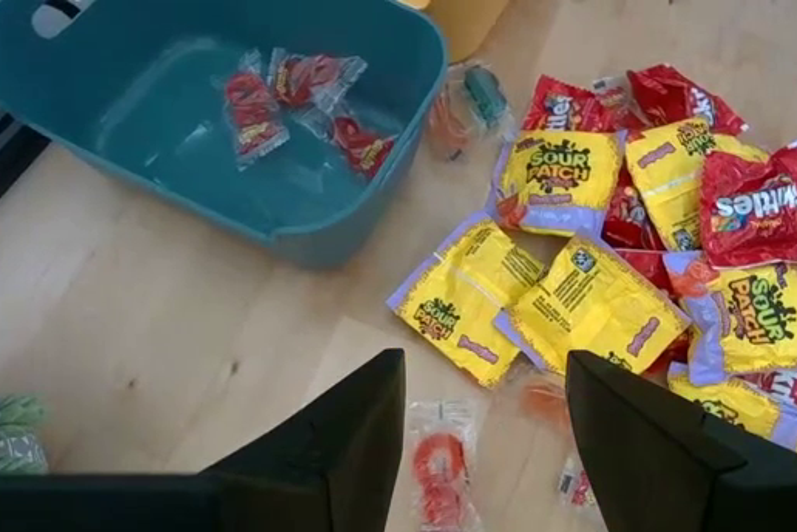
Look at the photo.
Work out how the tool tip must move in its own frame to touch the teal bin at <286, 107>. 11.4 centimeters to the left, 5.2 centimeters up, 23.6 centimeters forward.
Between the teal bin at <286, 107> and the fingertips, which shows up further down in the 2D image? The fingertips.
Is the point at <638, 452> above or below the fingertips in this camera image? Below.
